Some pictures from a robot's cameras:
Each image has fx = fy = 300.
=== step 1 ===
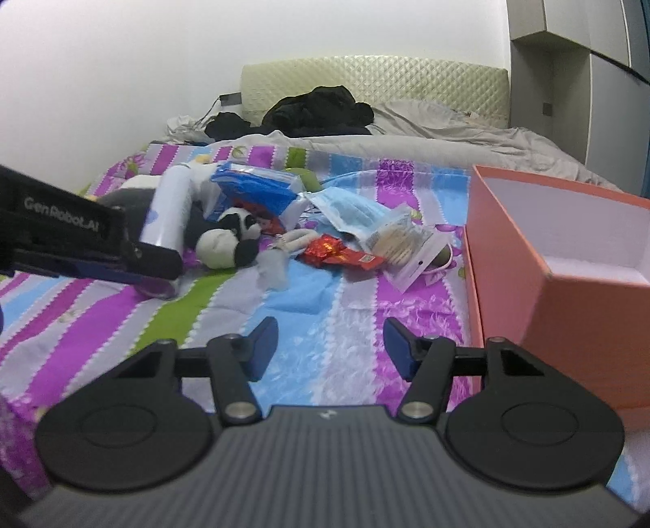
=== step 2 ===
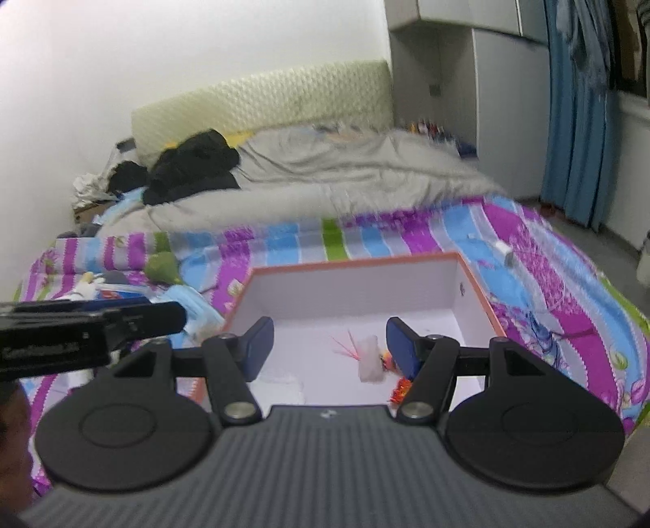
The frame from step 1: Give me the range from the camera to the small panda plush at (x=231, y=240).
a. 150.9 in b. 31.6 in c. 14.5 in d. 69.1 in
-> c.
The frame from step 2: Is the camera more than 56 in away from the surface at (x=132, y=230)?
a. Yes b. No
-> b.
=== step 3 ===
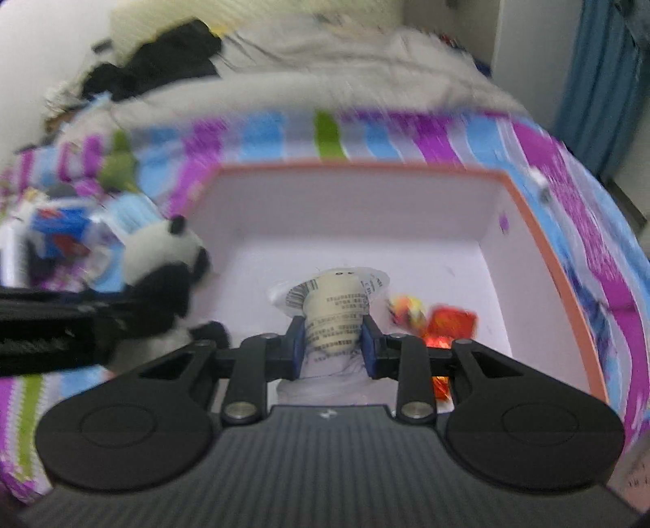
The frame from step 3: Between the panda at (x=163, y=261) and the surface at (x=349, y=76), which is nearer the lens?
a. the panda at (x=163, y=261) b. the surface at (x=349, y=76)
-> a.
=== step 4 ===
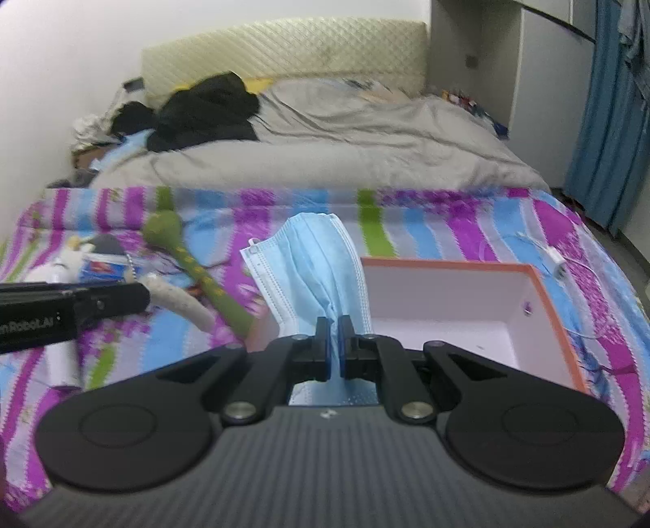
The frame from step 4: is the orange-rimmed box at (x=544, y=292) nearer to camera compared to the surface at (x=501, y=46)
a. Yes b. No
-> a.
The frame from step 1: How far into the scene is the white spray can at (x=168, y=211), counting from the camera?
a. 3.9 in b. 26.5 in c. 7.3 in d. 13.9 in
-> d.
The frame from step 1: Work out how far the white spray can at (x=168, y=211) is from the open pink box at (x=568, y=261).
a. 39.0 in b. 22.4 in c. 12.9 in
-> b.
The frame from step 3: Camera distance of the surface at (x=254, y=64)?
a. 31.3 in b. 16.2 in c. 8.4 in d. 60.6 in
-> a.
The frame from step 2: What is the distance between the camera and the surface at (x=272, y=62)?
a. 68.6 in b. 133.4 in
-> a.
